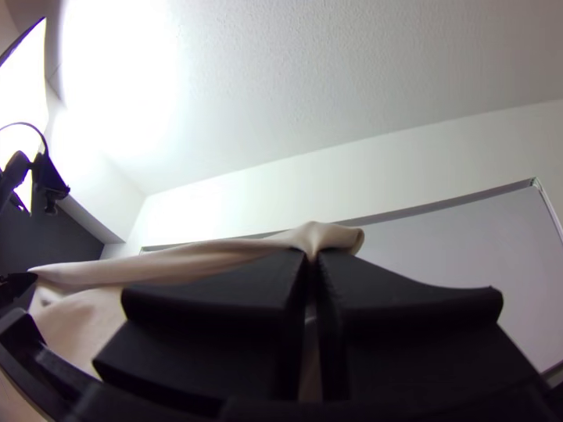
> Okay, the point at [511, 59] versus the point at [225, 180]: which one's closer to the camera?
point at [511, 59]
> Okay, the point at [504, 285] versus the point at [393, 129]: which one's closer to the camera?
point at [504, 285]
> Okay, the point at [130, 112] versus the point at [363, 105]: which one's closer to the camera?
point at [363, 105]
